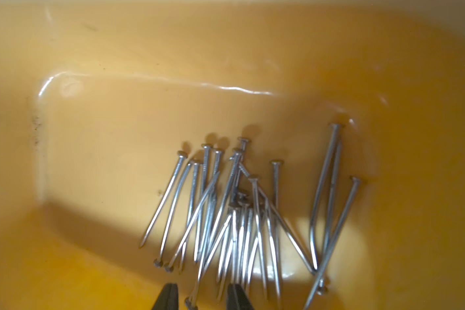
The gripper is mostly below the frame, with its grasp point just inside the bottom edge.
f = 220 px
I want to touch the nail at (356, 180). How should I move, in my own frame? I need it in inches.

Right 2.7 in / up 1.5 in / forward 1.0 in

